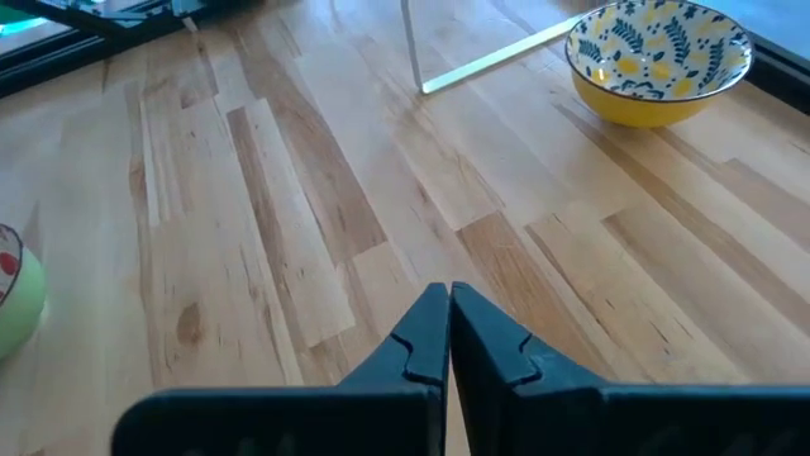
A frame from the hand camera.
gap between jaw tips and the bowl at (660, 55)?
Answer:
33.2 centimeters
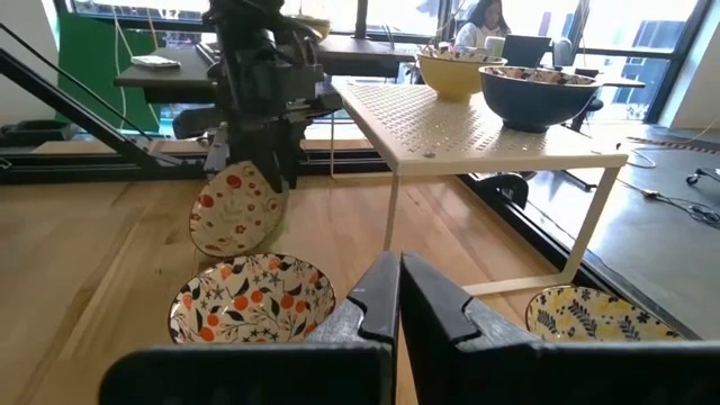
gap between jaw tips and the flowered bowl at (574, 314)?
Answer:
27.9 centimeters
